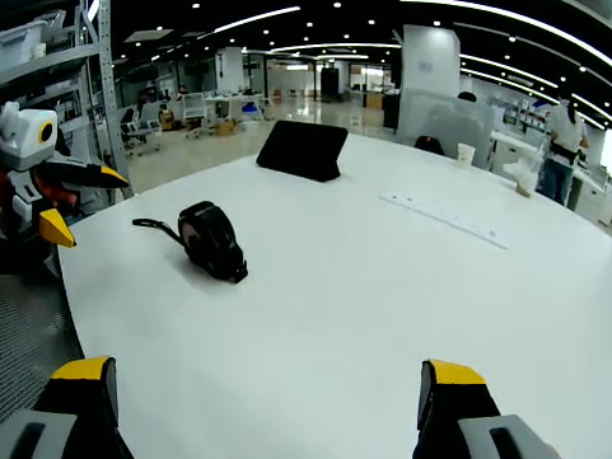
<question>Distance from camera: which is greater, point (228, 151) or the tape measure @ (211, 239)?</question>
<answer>point (228, 151)</answer>
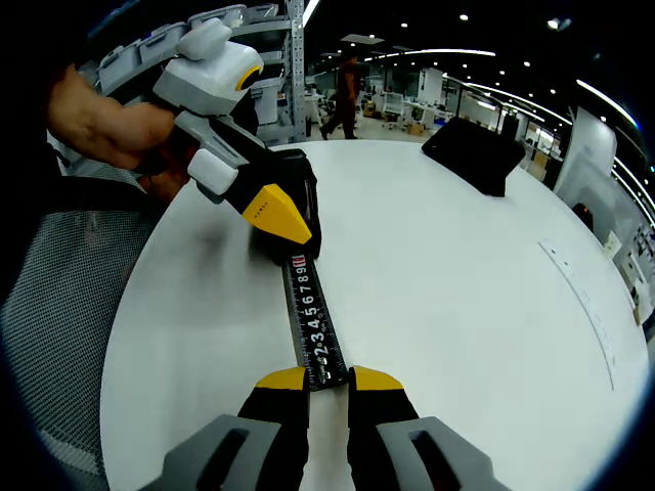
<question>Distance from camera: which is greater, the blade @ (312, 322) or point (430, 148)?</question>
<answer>point (430, 148)</answer>
